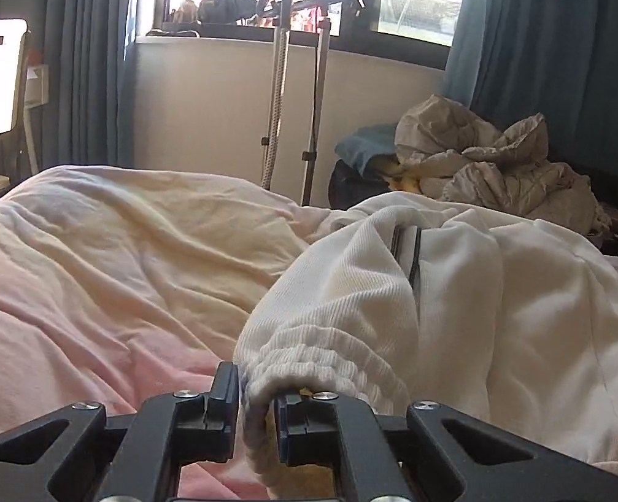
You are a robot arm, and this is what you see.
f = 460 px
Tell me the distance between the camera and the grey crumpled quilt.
About 1.23 m.
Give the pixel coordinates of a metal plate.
Not in the image.
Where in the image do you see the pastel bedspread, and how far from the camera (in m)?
[14, 297], 0.29 m
